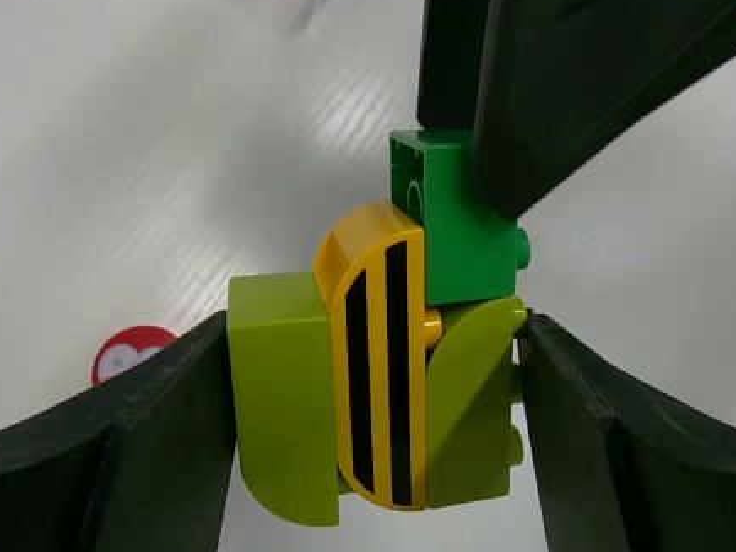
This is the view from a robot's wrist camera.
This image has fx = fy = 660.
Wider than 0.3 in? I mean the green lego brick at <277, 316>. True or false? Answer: True.
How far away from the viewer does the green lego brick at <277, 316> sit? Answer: 12.5 cm, roughly.
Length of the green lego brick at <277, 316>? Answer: 5.1 cm.
